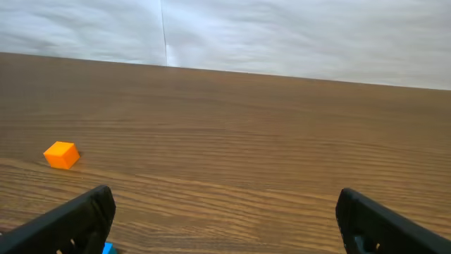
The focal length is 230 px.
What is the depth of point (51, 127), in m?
0.394
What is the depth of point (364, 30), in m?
0.519
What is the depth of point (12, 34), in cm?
64.0
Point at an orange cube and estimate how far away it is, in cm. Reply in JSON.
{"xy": [61, 154], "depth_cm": 30.6}
